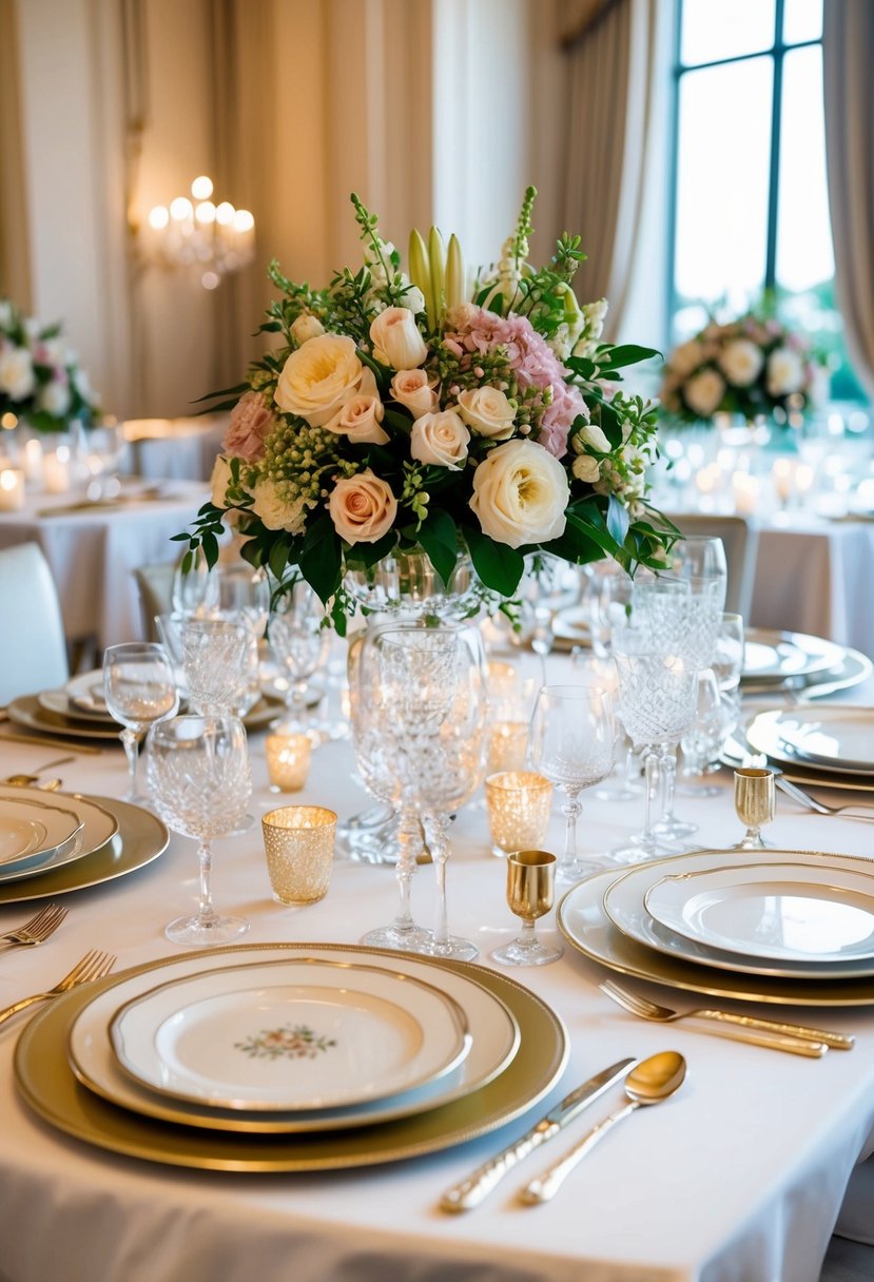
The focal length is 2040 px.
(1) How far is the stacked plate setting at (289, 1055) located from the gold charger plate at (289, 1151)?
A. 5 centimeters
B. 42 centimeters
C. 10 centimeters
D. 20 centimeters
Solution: C.
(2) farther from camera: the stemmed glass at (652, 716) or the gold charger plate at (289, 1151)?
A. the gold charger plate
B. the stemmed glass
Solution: B.
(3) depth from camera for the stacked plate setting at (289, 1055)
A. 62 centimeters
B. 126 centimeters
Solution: B.
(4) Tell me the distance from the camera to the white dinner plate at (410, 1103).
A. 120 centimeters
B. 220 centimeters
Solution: A.
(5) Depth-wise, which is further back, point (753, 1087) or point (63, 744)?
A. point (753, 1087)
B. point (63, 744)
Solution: B.
